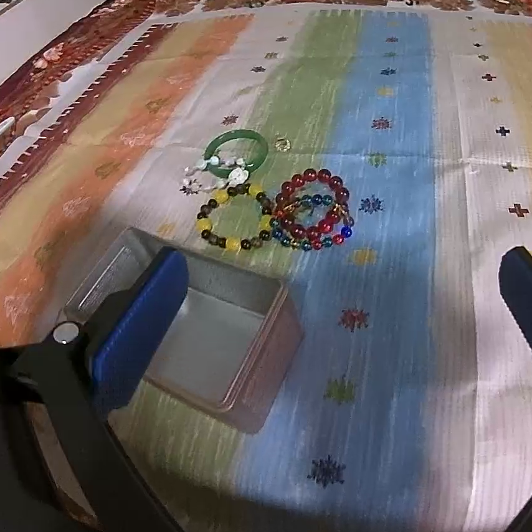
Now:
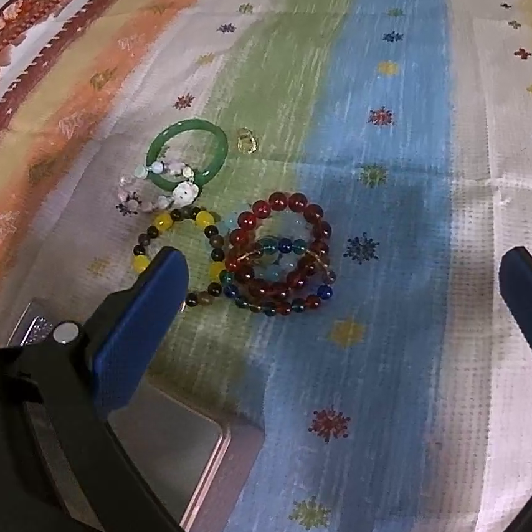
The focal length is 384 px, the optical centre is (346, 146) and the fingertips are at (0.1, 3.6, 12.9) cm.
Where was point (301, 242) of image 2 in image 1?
[328, 197]
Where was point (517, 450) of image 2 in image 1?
[502, 330]
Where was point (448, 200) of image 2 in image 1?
[432, 171]
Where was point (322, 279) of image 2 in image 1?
[344, 223]
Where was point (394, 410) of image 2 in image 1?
[402, 306]
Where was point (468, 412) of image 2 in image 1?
[458, 304]
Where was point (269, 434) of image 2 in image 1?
[308, 328]
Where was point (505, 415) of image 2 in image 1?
[486, 303]
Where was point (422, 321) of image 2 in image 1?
[419, 246]
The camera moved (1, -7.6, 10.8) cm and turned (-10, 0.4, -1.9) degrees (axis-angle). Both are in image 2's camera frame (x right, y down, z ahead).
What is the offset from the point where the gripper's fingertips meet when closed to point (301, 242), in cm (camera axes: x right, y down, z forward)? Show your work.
Match in image 1: (328, 197)
Lens distortion: small
Without the rotation = (328, 197) rotated by (10, -0.4, 1.9) degrees = (325, 129)
Shift in y = 129 − 242 = -113 px
Pixels from centre = 129 − 146 = -17 px
Depth = (focal length × move down − pixels from centre × move ahead) / shift = (384 × (-7.6) − (-17) × 10.8) / (-113) = (-2918.4 − (-183.6)) / (-113) = -2734.8 / (-113) = 24.2 cm
Right of the camera ≈ -3.0 cm
Down from the camera ≈ 6.2 cm
Offset = (right, down, depth) − fingertips = (-3.0, 6.2, 24.2) − (0.1, 3.6, 12.9) = (-3.1, 2.6, 11.3) cm
Between the fingers? no
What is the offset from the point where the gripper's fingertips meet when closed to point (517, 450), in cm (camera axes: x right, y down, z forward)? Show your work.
Match in image 1: (502, 330)
Lens distortion: too large to triangulate
Depth by eye ≈ 15.0 cm
Right of the camera ≈ 9.7 cm
Down from the camera ≈ 17.4 cm
Offset = (right, down, depth) − fingertips = (9.7, 17.4, 15.0) − (0.1, 3.6, 12.9) = (9.6, 13.8, 2.1) cm
Between the fingers? no
